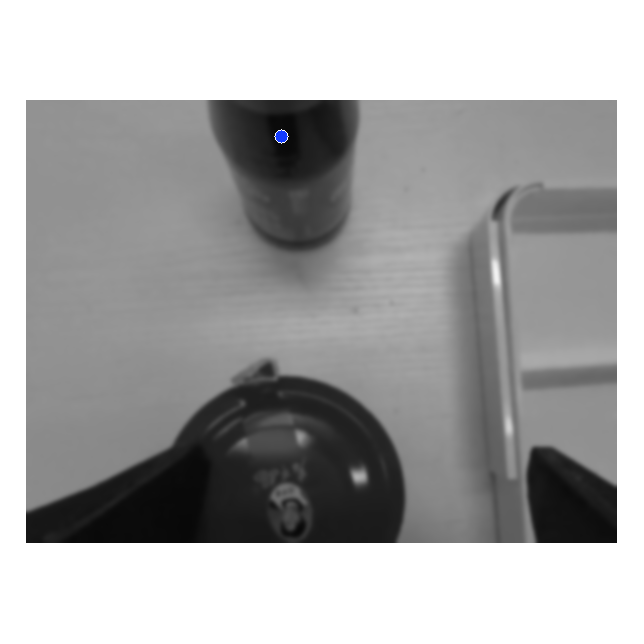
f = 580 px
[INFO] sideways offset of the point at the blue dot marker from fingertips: 2.7 centimeters left.
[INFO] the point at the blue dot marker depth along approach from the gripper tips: 9.4 centimeters.
